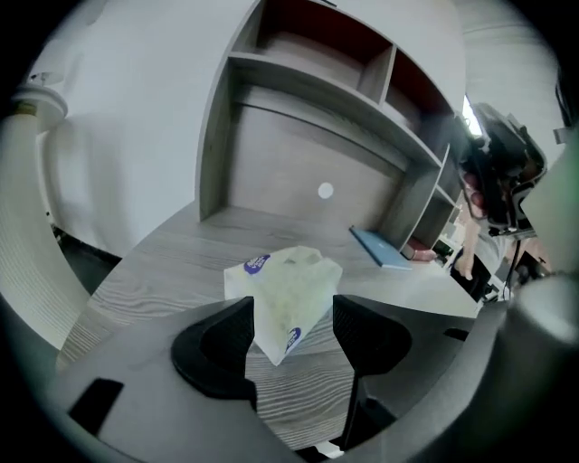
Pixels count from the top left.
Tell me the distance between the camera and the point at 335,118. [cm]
I'd estimate 29.4cm.
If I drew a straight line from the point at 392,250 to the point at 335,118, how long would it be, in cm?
I get 44.9cm.
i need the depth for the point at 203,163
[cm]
Maybe 21.6cm.
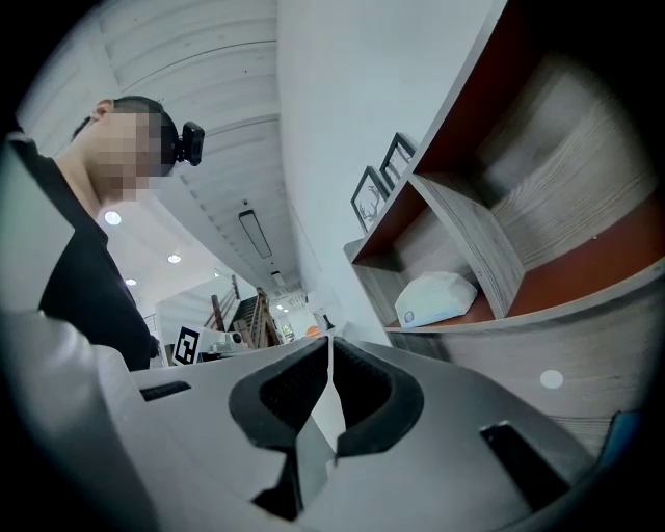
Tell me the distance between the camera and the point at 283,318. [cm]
I'd estimate 488.2cm.
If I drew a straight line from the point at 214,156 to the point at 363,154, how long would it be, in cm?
I get 166.7cm.
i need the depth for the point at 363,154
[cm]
Maybe 42.0cm.
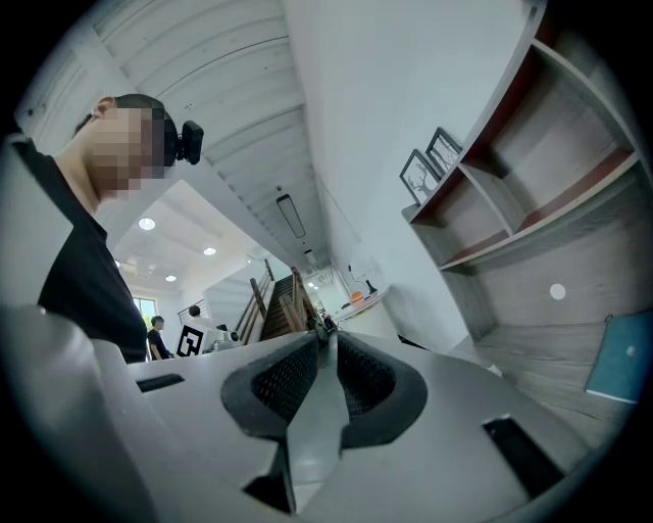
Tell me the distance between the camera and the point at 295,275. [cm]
I'd estimate 456.6cm.
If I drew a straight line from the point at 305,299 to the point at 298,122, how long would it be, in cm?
I get 390.5cm.
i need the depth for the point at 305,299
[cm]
Maybe 421.3cm.
